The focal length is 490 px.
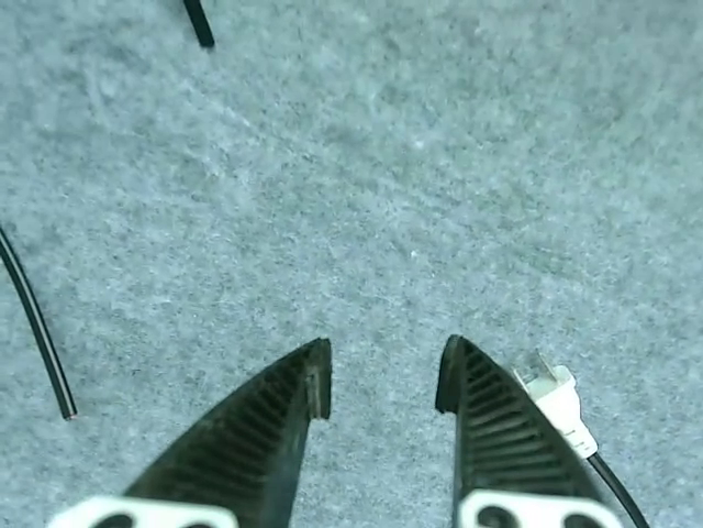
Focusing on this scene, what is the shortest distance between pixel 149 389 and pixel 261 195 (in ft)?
0.31

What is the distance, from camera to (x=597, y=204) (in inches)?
7.56

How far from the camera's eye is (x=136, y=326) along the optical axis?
198 mm

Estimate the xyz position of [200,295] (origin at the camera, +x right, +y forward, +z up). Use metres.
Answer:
(-0.065, 0.195, -0.012)

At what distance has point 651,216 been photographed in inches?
7.66

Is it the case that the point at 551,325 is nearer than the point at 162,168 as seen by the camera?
No

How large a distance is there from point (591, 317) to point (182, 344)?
0.551ft

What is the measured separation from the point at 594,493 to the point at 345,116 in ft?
0.46

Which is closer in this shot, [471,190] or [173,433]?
[471,190]

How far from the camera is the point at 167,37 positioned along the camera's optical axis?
169mm

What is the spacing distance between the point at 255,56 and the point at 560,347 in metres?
0.17

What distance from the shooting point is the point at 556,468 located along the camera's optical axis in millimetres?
84

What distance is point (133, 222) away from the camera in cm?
18.6

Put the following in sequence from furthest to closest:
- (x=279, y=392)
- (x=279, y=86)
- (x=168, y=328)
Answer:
(x=168, y=328) → (x=279, y=86) → (x=279, y=392)

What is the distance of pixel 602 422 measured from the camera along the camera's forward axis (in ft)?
0.73

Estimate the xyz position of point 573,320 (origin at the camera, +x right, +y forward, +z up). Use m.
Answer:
(0.087, 0.206, -0.023)

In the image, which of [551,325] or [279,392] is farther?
[551,325]

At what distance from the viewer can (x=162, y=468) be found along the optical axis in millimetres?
83

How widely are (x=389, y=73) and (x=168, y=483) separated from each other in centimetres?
14.6

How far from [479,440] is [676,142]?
15.6 cm

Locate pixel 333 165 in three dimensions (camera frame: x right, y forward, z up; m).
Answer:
(-0.012, 0.183, 0.037)

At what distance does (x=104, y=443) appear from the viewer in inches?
8.40

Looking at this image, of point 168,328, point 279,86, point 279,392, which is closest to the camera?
point 279,392
